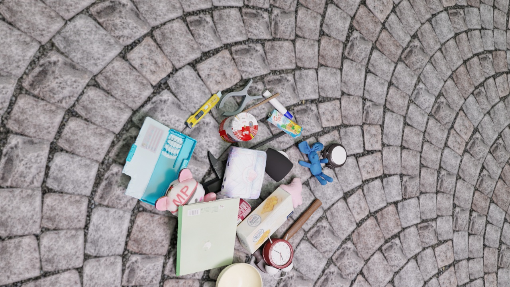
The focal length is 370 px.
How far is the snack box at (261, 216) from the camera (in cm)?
117.9
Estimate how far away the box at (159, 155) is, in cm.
106.1
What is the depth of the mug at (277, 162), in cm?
123.2
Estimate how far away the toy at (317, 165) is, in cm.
130.4
